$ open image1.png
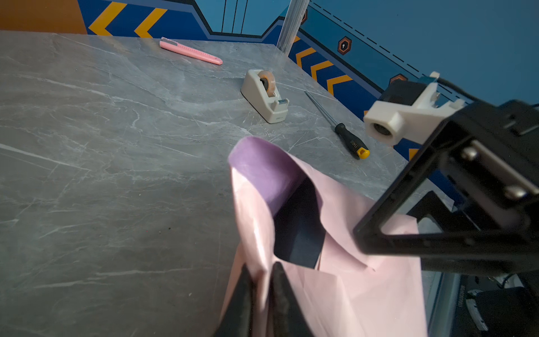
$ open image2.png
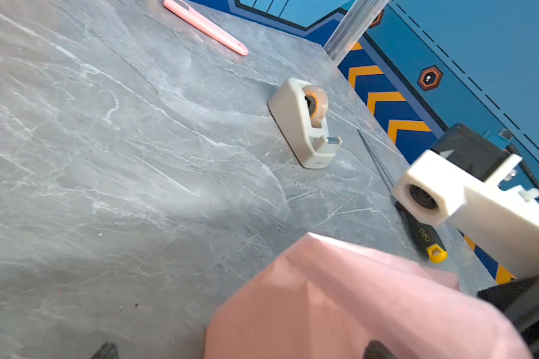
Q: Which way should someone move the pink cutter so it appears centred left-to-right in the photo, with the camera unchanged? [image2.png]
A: right
